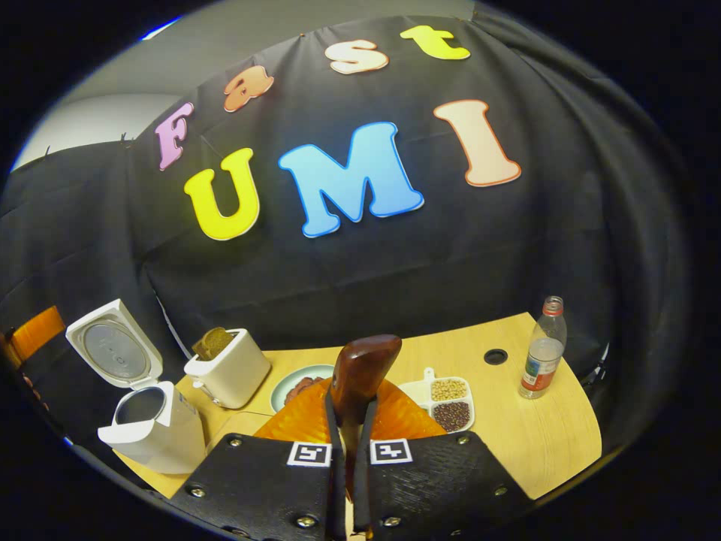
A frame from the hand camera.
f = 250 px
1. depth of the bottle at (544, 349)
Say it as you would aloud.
Twenty-six centimetres.
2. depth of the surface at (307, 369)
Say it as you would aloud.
Fifty-seven centimetres.
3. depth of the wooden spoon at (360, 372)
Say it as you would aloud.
Nine centimetres.
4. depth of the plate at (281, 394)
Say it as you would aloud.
Fifty centimetres.
